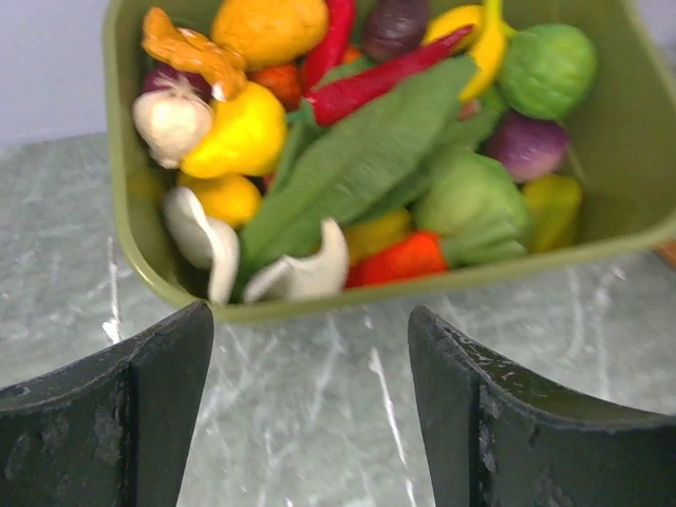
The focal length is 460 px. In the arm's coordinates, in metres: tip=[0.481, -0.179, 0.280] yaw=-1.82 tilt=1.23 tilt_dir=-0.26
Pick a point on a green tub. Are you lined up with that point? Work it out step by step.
Green tub: at (637, 148)
Where the gripper would land if lowered vertically: (307, 378)
Error right in the image ≈ 0.244 m
Error up in the image ≈ 0.160 m
Image right, in the arm's axes = (cos(yaw), sin(yaw)) = (cos(-1.82), sin(-1.82)) = (-0.247, -0.969)
Image up, in the arm's axes = (-sin(yaw), cos(yaw)) = (0.969, -0.247)
Move = error right * image right + error up * image up = 0.244 * (-0.247, -0.969) + 0.160 * (0.969, -0.247) = (0.095, -0.276) m
New position = tip + move = (0.481, -0.179) + (0.095, -0.276) = (0.576, -0.455) m
Distance to move = sqrt(0.095^2 + (-0.276)^2) = 0.292 m
Lined up (within 0.02 m)? 0.292 >= 0.02, so no
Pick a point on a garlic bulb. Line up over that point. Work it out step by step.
Garlic bulb: at (171, 113)
Where the gripper would land if lowered vertically: (307, 378)
Error right in the image ≈ -0.095 m
Error up in the image ≈ 0.156 m
Image right, in the arm's axes = (cos(yaw), sin(yaw)) = (cos(-1.82), sin(-1.82)) = (-0.247, -0.969)
Image up, in the arm's axes = (-sin(yaw), cos(yaw)) = (0.969, -0.247)
Move = error right * image right + error up * image up = -0.095 * (-0.247, -0.969) + 0.156 * (0.969, -0.247) = (0.175, 0.054) m
New position = tip + move = (0.481, -0.179) + (0.175, 0.054) = (0.656, -0.125) m
Distance to move = sqrt(0.175^2 + 0.054^2) = 0.183 m
Lined up already (within 0.02 m)? 0.183 >= 0.02, so no
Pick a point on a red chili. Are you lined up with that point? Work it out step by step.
Red chili: at (336, 99)
Where the gripper would land if lowered vertically: (307, 378)
Error right in the image ≈ 0.016 m
Error up in the image ≈ 0.186 m
Image right, in the arm's axes = (cos(yaw), sin(yaw)) = (cos(-1.82), sin(-1.82)) = (-0.247, -0.969)
Image up, in the arm's axes = (-sin(yaw), cos(yaw)) = (0.969, -0.247)
Move = error right * image right + error up * image up = 0.016 * (-0.247, -0.969) + 0.186 * (0.969, -0.247) = (0.176, -0.061) m
New position = tip + move = (0.481, -0.179) + (0.176, -0.061) = (0.657, -0.240) m
Distance to move = sqrt(0.176^2 + (-0.061)^2) = 0.186 m
Lined up (within 0.02 m)? 0.186 >= 0.02, so no
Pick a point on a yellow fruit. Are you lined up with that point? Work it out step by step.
Yellow fruit: at (270, 31)
Where the gripper would land if lowered vertically: (307, 378)
Error right in the image ≈ -0.033 m
Error up in the image ≈ 0.231 m
Image right, in the arm's axes = (cos(yaw), sin(yaw)) = (cos(-1.82), sin(-1.82)) = (-0.247, -0.969)
Image up, in the arm's axes = (-sin(yaw), cos(yaw)) = (0.969, -0.247)
Move = error right * image right + error up * image up = -0.033 * (-0.247, -0.969) + 0.231 * (0.969, -0.247) = (0.232, -0.025) m
New position = tip + move = (0.481, -0.179) + (0.232, -0.025) = (0.713, -0.204) m
Distance to move = sqrt(0.232^2 + (-0.025)^2) = 0.233 m
Lined up (within 0.02 m)? 0.233 >= 0.02, so no
